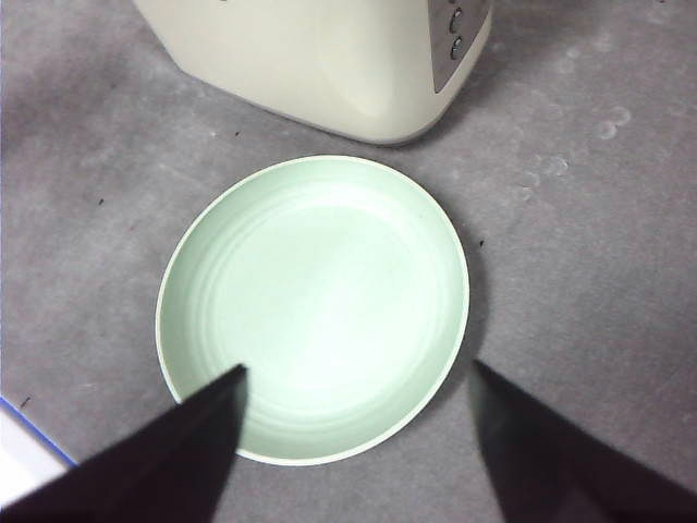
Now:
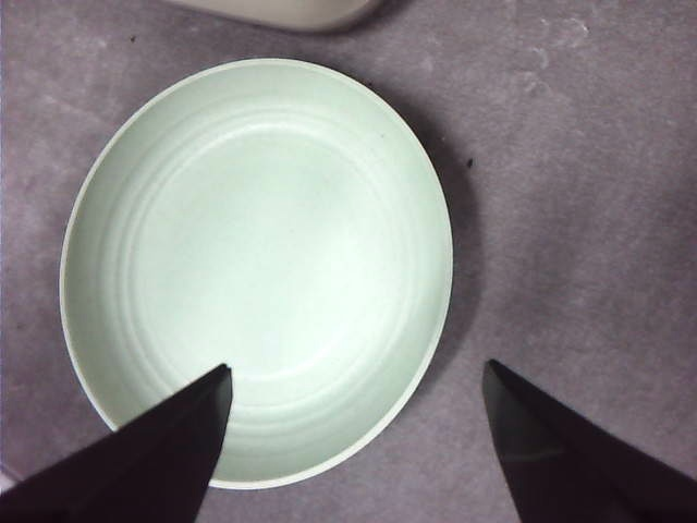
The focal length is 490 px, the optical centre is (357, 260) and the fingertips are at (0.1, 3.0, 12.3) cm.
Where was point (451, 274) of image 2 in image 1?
[466, 315]
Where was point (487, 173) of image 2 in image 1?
[493, 251]
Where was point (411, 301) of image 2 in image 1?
[432, 334]
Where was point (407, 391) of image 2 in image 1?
[422, 402]
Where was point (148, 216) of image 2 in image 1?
[232, 257]
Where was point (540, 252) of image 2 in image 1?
[530, 309]
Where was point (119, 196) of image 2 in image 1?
[214, 239]
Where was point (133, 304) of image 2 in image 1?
[208, 322]
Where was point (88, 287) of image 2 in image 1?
[179, 303]
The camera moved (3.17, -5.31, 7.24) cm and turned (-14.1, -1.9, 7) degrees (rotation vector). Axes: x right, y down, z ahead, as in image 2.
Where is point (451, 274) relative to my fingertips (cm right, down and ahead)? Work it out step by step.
Same point in image 1: (466, 315)
Lens distortion: small
Corrected for the turn = (466, 315) rotated by (14.1, 1.9, -7) degrees = (482, 179)
Disparity in y = 179 - 274 = -95 px
Pixels from centre = 179 - 260 = -81 px
Depth = (focal length * move down - pixels from centre * move ahead) / disparity = (490 * (-5.31) - (-81) * 7.24) / (-95) = (-2601.9 - (-586.44)) / (-95) = -2015.46 / (-95) = 21.2 cm
Right of the camera = (x - centre x) * depth / focal length = (451 - 357) * 21.2 / 490 = 4.1 cm
Down from the camera = (y - centre y) * depth / focal length = (274 - 260) * 21.2 / 490 = 0.6 cm
Offset = (right, down, depth) - fingertips = (4.1, 0.6, 21.2) - (0.1, 3.0, 12.3) = (4.0, -2.4, 8.9) cm
Between the fingers? no
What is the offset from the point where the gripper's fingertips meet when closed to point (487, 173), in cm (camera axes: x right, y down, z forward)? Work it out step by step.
Same point in image 1: (493, 251)
Lens distortion: small
Corrected for the turn = (493, 251) rotated by (14.1, 1.9, -7) degrees = (507, 108)
Disparity in y = 108 - 173 = -65 px
Pixels from centre = 108 - 260 = -152 px
Depth = (focal length * move down - pixels from centre * move ahead) / disparity = (490 * (-5.31) - (-152) * 7.24) / (-65) = (-2601.9 - (-1100.48)) / (-65) = -1501.42 / (-65) = 23.1 cm
Right of the camera = (x - centre x) * depth / focal length = (487 - 357) * 23.1 / 490 = 6.1 cm
Down from the camera = (y - centre y) * depth / focal length = (173 - 260) * 23.1 / 490 = -4.1 cm
Offset = (right, down, depth) - fingertips = (6.1, -4.1, 23.1) - (0.1, 3.0, 12.3) = (6.0, -7.1, 10.8) cm
Between the fingers? no
